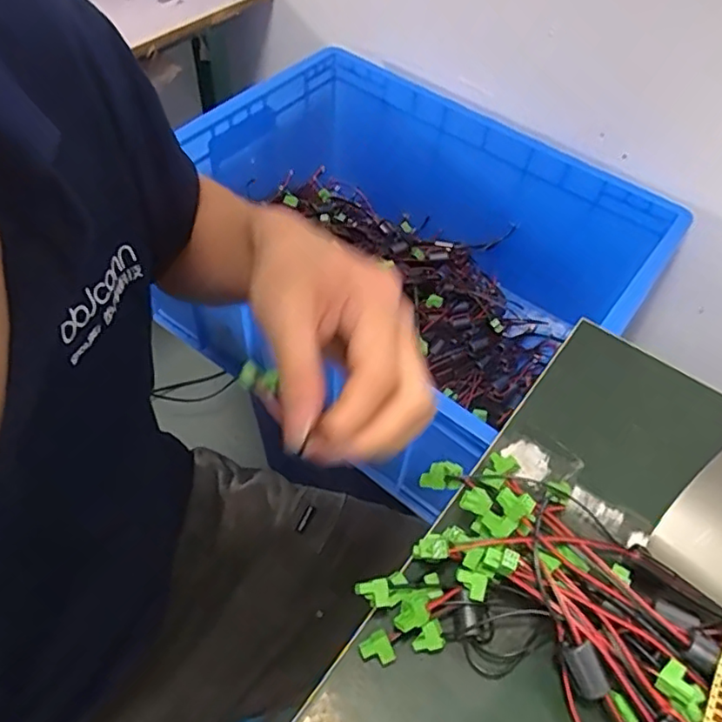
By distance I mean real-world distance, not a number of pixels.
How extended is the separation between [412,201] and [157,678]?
0.667 meters

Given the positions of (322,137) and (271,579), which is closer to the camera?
(271,579)

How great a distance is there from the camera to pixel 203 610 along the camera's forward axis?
0.527 metres

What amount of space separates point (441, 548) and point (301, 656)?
23.6 cm

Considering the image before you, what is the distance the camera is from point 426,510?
0.676 m

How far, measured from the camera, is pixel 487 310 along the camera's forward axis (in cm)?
80.6

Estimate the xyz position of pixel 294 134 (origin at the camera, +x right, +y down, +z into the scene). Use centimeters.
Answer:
(-9.5, -32.5, 86.7)

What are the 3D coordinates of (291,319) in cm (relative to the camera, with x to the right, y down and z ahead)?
(-3.4, -2.1, 30.1)

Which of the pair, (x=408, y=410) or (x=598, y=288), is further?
(x=598, y=288)

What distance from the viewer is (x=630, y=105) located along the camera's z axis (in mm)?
895

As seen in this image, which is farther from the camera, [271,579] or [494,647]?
[271,579]

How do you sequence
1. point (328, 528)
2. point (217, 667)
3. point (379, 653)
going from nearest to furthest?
point (379, 653), point (217, 667), point (328, 528)

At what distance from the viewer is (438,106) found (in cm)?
78.1

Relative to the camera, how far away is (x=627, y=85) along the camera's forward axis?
92.1 cm

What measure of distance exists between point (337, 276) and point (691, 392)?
0.362m

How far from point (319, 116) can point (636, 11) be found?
17.42 inches

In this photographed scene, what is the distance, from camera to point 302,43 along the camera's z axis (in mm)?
915

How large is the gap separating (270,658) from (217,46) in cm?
84.6

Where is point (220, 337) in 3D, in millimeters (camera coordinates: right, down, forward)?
(-175, -29, 753)

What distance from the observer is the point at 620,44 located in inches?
34.48

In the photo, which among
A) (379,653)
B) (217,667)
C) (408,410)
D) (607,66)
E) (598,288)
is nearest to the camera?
(408,410)

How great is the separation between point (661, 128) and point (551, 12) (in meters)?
0.252

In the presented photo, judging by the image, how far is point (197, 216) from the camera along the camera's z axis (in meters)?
0.459
